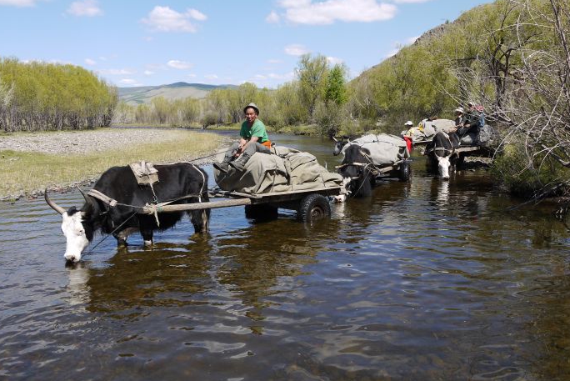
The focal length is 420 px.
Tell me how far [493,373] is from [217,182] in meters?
6.66

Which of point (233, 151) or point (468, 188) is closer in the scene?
point (233, 151)

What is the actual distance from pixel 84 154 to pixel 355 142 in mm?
21580

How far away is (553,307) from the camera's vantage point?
5477 millimetres

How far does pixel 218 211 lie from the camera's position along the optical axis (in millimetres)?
12136

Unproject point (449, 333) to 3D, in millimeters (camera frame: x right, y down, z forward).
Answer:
(1891, 1647, 4870)

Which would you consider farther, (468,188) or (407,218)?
(468,188)

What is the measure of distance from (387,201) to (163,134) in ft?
187

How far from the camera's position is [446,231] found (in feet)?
30.5

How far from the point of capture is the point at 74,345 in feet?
15.6

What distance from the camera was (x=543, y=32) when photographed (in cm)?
915

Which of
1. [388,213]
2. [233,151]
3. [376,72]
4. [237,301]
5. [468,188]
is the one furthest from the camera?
[376,72]

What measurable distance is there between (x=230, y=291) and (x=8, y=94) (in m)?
66.5

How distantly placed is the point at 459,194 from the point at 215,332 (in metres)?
10.8

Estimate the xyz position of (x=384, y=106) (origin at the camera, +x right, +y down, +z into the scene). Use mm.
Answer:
(11519, -9740, 49067)

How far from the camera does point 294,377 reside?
4.11 metres

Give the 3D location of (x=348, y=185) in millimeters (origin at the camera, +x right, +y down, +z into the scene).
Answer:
(1946, -153, 12934)

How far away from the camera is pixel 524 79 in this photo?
8096 millimetres

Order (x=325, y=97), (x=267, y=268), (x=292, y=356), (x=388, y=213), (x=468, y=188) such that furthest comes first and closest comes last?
(x=325, y=97)
(x=468, y=188)
(x=388, y=213)
(x=267, y=268)
(x=292, y=356)

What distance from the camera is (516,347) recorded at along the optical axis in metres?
4.57

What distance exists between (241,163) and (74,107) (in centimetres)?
7993

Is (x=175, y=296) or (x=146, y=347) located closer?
(x=146, y=347)

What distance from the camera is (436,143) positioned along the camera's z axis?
1700 cm
